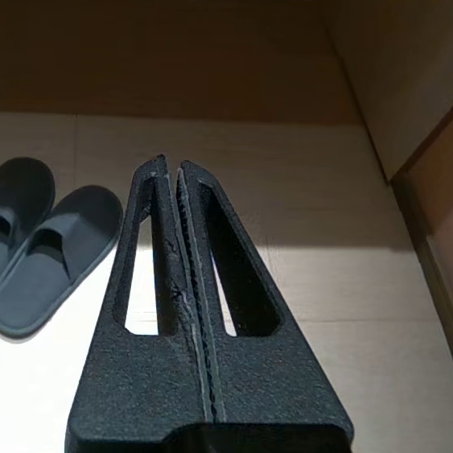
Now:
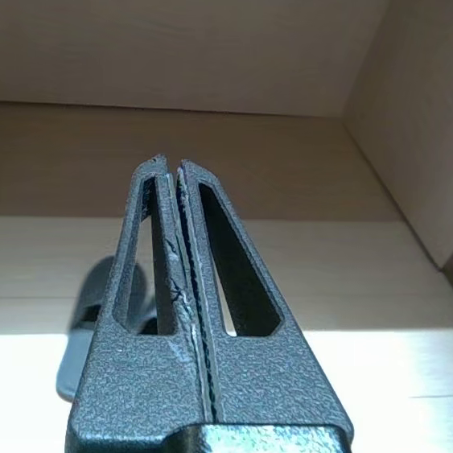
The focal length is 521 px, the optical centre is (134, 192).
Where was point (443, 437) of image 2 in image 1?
[345, 362]
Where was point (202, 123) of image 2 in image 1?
[154, 4]
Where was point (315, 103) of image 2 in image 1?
out of view
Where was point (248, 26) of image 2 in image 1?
out of view
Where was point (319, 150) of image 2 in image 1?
[284, 40]
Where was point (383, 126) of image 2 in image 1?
[357, 14]
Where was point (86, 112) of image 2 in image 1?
out of view
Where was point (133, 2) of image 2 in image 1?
out of view
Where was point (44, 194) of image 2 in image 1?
out of view
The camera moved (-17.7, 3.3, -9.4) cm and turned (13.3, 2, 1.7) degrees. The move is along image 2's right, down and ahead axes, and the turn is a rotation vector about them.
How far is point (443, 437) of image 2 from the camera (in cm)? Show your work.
Same point in image 1: (345, 362)
Lens distortion: too large to triangulate
Depth by eye ≈ 77.3 cm
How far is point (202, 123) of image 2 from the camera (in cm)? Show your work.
Same point in image 1: (154, 4)
Lens distortion: small
Without the rotation = (154, 4) rotated by (-13.3, -2, -1.7) degrees = (132, 132)
Parallax in x = 132 - 202 = -70 px
Pixels from centre = 132 - 134 = -2 px
Depth = (focal length · move right - pixels from centre · move ahead) / parallax = (521 · (-17.7) - (-2) · (-9.4)) / (-70) = (-9221.7 - 18.8) / (-70) = -9240.5 / (-70) = 132.0 cm
